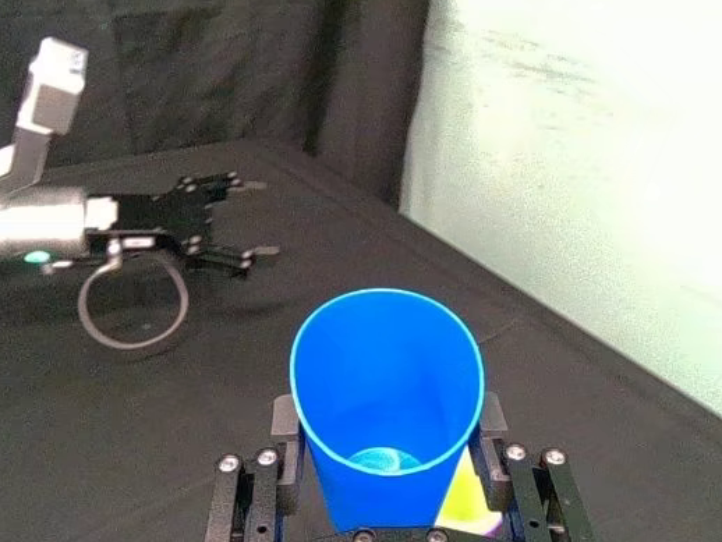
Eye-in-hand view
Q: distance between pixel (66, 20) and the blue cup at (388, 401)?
Approx. 72.3 cm.

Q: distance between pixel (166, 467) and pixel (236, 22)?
Approx. 66.3 cm.

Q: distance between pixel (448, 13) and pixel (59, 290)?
Approx. 74.8 cm.

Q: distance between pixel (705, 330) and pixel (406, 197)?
Approx. 61.6 cm.

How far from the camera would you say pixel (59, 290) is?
Approx. 53.3 cm.

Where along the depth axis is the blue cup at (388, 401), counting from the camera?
Approx. 21.5 cm.

